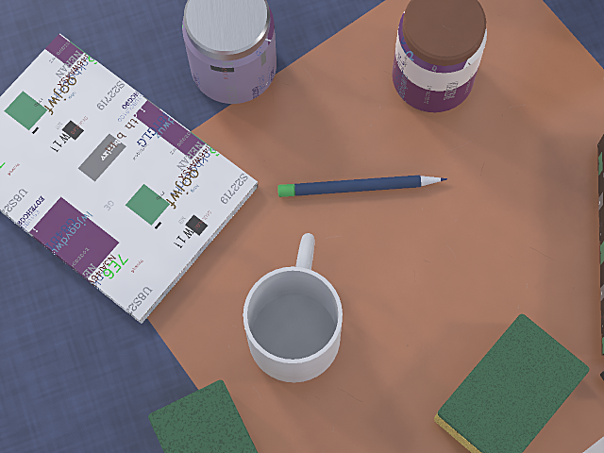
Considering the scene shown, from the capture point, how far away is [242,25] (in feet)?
3.211

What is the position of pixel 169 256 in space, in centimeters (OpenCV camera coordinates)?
(-10.7, 2.4, 101.0)

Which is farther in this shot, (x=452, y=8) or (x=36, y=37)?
(x=36, y=37)

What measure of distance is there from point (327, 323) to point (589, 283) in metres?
0.215

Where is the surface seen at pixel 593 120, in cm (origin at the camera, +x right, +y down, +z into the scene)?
(24.6, -9.0, 105.8)

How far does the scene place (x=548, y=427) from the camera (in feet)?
3.213

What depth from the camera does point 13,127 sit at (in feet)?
3.429

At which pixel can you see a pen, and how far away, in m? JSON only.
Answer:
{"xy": [356, 185], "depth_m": 1.031}

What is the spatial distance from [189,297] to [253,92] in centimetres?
18.1

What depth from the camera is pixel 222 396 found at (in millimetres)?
950

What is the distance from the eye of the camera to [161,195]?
1026 mm

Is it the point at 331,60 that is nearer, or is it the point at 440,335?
the point at 440,335

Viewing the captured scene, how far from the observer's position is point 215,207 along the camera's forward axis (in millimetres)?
1023

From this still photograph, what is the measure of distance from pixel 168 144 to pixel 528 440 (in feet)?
1.235

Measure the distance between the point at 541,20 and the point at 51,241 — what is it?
1.507 ft

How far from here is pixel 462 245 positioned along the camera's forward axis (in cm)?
102.5

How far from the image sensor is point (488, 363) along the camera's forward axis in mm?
960

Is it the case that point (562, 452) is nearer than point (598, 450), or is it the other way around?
point (562, 452)
